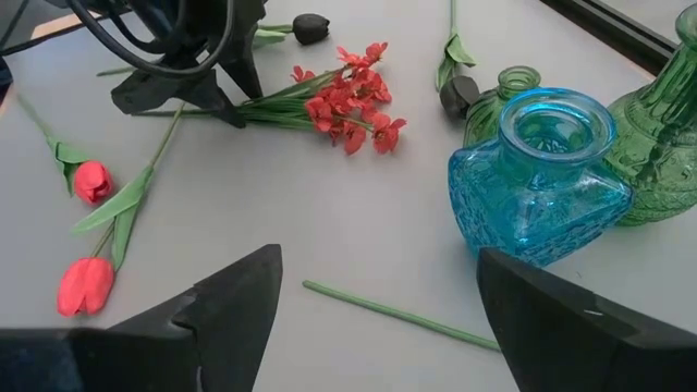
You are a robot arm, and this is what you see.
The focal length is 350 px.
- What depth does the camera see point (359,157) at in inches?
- 13.1 inches
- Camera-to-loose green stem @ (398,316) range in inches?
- 9.7 inches
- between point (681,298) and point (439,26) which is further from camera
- point (439,26)
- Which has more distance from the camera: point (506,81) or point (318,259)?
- point (318,259)
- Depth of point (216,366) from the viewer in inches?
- 2.5 inches
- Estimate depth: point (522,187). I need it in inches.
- 6.5 inches
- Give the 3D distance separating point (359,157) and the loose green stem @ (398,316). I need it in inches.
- 5.9 inches
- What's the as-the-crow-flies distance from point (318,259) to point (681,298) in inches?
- 9.5 inches
